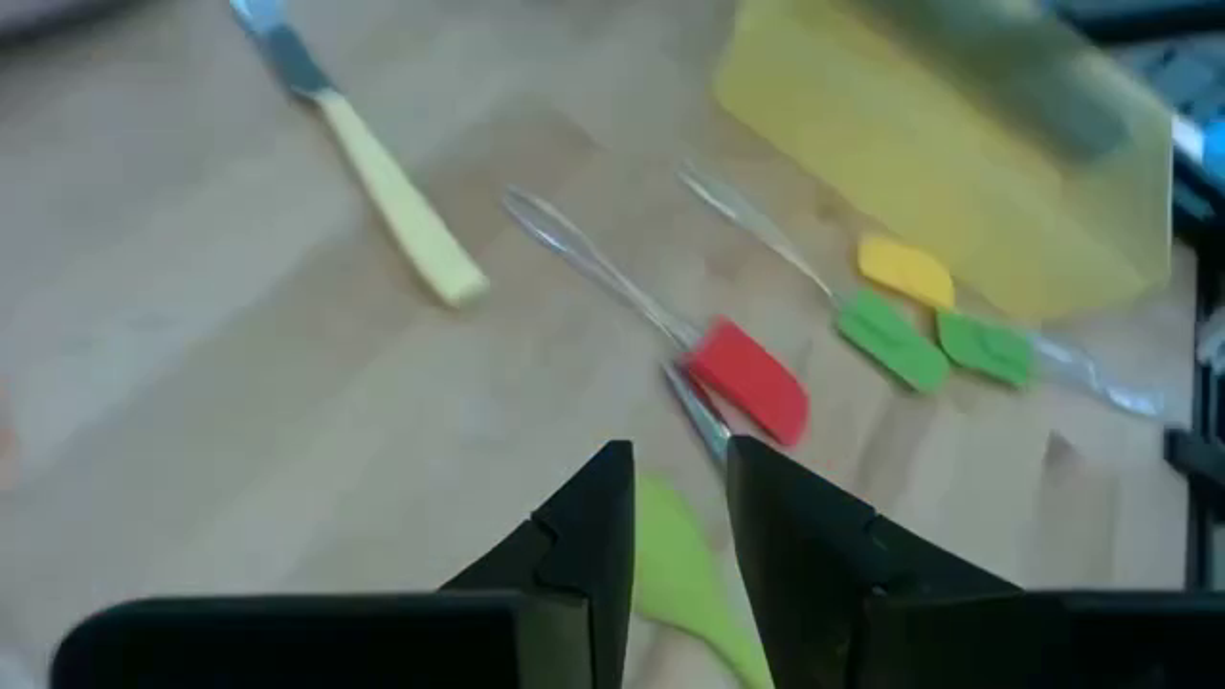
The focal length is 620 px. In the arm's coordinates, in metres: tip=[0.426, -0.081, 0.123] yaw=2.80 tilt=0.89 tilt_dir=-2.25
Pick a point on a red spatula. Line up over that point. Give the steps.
Red spatula: at (751, 379)
Where the gripper would land: (509, 562)
Offset right in the picture ≈ 0.099 m
Offset up in the picture ≈ 0.080 m
Picture right, in the arm's axes = (cos(yaw), sin(yaw)) = (cos(2.80), sin(2.80)) = (-0.942, 0.335)
Picture up, in the arm's axes = (-sin(yaw), cos(yaw)) = (-0.335, -0.942)
Move = offset right × picture right + offset up × picture up = 0.099 × (-0.942, 0.335) + 0.080 × (-0.335, -0.942) = (-0.120, -0.042) m
Goal = tip + move = (0.426, -0.081) + (-0.120, -0.042) = (0.306, -0.123) m
Length of the move = √((-0.120)² + (-0.042)²) = 0.127 m
Lined up before moving (within 0.02 m)? 0.127 ≥ 0.02, so no
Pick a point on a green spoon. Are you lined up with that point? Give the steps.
Green spoon: at (674, 561)
Where the gripper would land: (509, 562)
Offset right in the picture ≈ 0.063 m
Offset up in the picture ≈ 0.002 m
Picture right, in the arm's axes = (cos(yaw), sin(yaw)) = (cos(2.80), sin(2.80)) = (-0.942, 0.335)
Picture up, in the arm's axes = (-sin(yaw), cos(yaw)) = (-0.335, -0.942)
Move = offset right × picture right + offset up × picture up = 0.063 × (-0.942, 0.335) + 0.002 × (-0.335, -0.942) = (-0.060, 0.019) m
Goal = tip + move = (0.426, -0.081) + (-0.060, 0.019) = (0.366, -0.062) m
Length of the move = √((-0.060)² + 0.019²) = 0.063 m
Lined up (within 0.02 m)? 0.063 ≥ 0.02, so no
